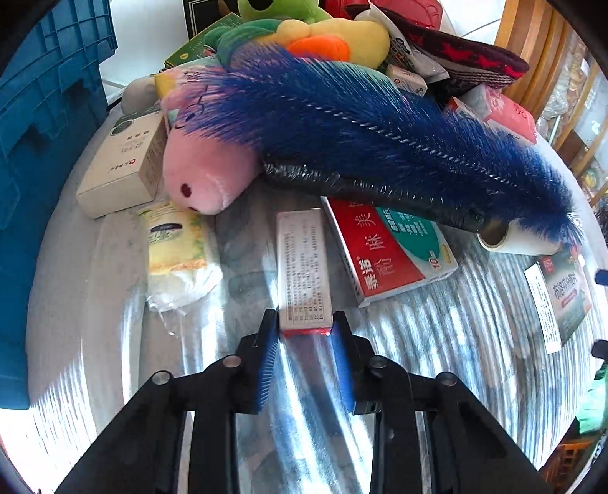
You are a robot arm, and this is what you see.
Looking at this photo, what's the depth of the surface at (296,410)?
About 101 millimeters from the camera.

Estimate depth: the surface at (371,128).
It's about 98 millimeters away.

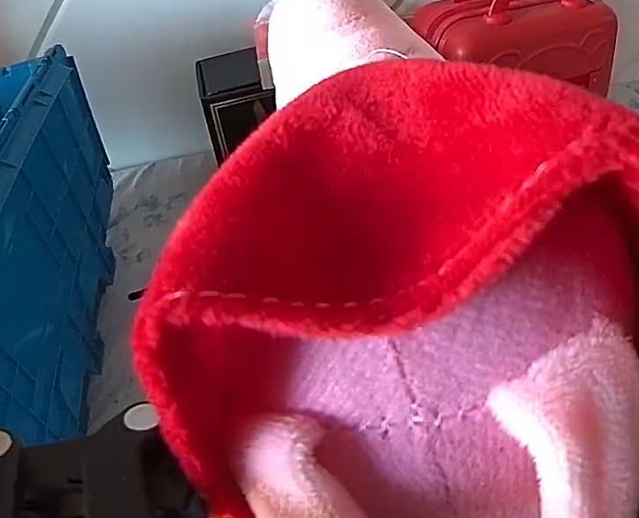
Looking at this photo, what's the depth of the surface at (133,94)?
About 785 millimeters from the camera.

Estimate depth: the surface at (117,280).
It's about 706 millimeters away.

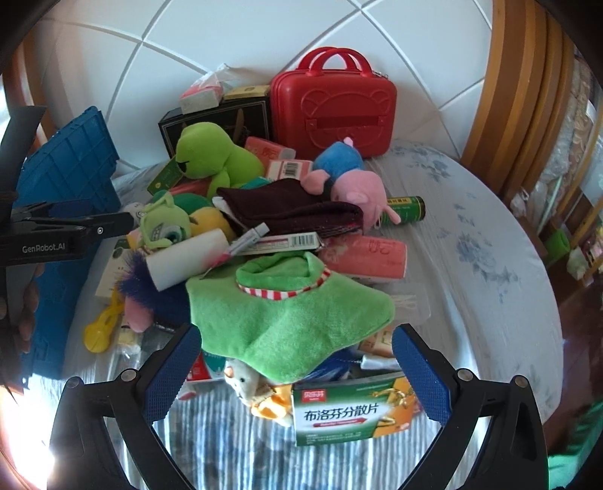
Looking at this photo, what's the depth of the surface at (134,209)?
About 413 millimeters from the camera.

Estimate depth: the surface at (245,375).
It's about 230 millimeters away.

